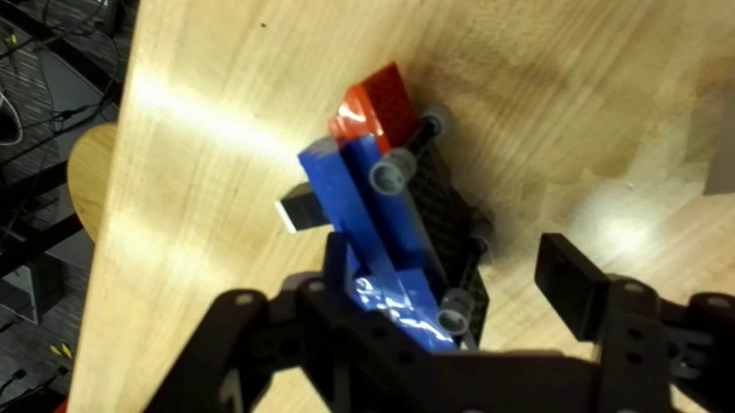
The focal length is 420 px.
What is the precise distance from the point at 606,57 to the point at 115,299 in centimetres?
33.5

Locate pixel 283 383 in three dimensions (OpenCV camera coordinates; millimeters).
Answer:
(-59, 125, 298)

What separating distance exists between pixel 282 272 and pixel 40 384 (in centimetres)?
337.3

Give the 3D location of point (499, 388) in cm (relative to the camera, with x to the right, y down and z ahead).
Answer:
(2.6, 3.6, 8.4)

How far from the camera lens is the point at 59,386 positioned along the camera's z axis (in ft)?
8.56

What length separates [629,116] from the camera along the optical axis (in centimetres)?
15.1

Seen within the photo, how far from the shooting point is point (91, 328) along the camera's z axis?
338 mm

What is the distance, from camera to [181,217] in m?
0.25

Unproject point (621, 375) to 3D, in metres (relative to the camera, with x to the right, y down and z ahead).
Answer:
(0.047, 0.031, 0.078)

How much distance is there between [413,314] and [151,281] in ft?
0.69

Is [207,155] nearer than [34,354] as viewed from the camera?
Yes

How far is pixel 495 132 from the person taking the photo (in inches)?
6.62

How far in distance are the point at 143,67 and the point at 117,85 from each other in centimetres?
130.2

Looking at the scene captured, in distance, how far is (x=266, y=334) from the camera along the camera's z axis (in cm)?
10.8

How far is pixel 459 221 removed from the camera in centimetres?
17.5

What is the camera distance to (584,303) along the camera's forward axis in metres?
0.13

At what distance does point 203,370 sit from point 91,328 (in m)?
0.32

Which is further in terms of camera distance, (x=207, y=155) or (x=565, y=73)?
(x=207, y=155)

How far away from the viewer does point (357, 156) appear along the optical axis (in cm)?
14.3

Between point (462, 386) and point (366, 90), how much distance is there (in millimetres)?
92

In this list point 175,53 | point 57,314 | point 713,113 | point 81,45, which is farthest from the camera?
point 57,314

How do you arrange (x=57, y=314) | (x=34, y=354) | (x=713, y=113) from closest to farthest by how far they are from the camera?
(x=713, y=113)
(x=57, y=314)
(x=34, y=354)

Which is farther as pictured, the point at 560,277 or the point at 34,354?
the point at 34,354
